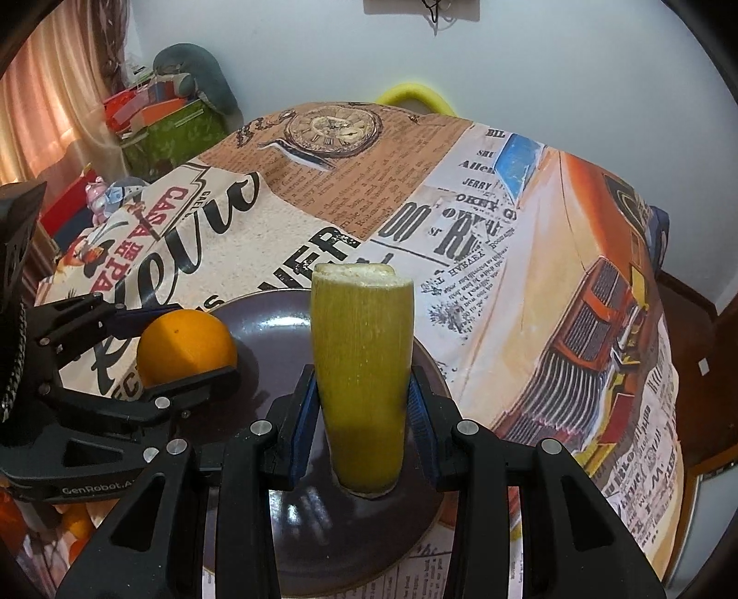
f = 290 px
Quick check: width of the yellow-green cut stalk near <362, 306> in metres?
0.035 metres
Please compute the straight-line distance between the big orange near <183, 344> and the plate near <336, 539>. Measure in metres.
0.131 metres
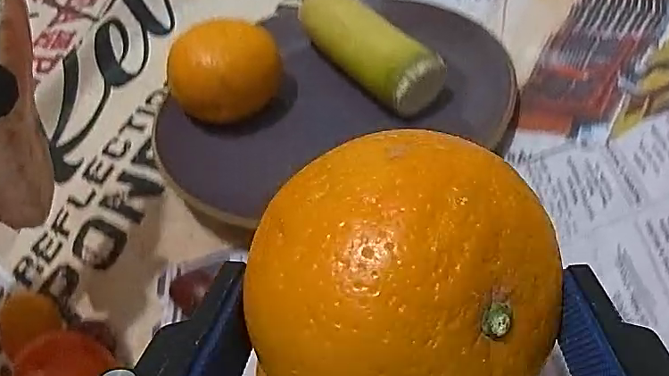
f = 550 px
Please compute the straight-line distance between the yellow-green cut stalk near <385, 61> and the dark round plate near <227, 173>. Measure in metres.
0.097 metres
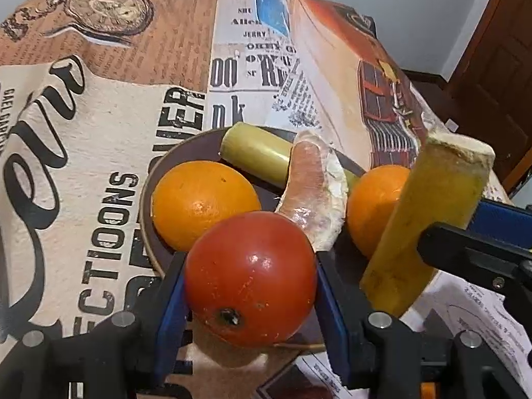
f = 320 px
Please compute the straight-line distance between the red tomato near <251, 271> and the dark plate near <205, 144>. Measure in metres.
0.175 metres
